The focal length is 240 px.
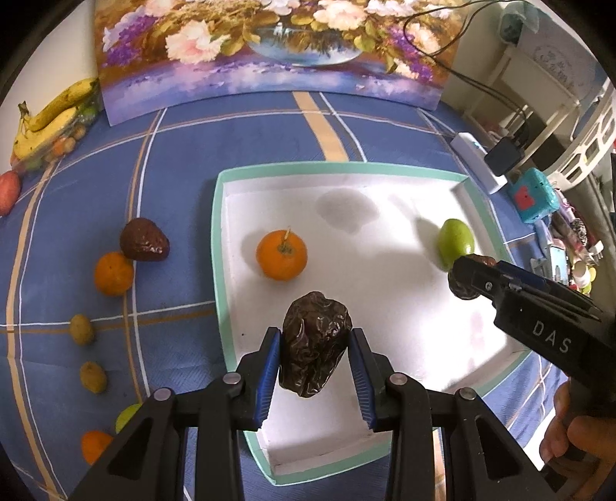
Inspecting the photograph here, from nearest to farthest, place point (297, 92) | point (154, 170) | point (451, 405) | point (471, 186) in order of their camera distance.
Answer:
point (451, 405)
point (154, 170)
point (471, 186)
point (297, 92)

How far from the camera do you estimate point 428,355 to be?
0.573ft

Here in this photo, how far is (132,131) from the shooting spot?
0.205m

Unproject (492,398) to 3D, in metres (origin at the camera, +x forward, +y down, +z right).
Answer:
(0.170, 0.137, 0.195)

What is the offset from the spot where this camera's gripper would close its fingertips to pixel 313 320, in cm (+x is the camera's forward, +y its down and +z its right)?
(-2.4, -1.2, 0.2)

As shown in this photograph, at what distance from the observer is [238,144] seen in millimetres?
216

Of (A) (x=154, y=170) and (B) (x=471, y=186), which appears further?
(B) (x=471, y=186)

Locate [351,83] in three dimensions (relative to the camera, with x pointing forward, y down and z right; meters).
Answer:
(0.285, -0.299, 0.064)

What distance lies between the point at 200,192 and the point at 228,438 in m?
0.199

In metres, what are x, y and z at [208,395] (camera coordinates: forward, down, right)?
(0.063, 0.040, -0.033)

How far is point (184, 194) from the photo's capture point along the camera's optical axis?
0.186 metres

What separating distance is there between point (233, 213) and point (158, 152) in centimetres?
13.3

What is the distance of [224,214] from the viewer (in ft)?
0.582

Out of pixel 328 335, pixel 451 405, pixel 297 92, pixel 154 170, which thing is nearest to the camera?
pixel 451 405

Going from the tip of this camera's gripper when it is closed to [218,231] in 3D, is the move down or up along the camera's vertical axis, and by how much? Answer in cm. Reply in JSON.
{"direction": "up", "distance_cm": 6.2}

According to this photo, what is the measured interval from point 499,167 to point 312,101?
0.306 meters

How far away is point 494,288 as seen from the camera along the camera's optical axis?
0.105m

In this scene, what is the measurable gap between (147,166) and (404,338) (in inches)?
11.82

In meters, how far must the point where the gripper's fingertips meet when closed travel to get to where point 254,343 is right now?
0.049

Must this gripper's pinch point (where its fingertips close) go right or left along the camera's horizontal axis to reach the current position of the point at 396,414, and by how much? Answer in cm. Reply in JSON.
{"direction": "right", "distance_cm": 2.7}

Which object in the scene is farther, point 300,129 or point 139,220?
point 300,129

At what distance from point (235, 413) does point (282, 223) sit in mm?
155

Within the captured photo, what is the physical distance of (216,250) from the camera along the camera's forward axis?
0.147m

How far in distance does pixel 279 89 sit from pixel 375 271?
0.297 metres

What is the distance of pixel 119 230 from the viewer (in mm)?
162

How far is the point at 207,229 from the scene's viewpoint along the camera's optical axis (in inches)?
7.08

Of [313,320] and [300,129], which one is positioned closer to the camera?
[313,320]
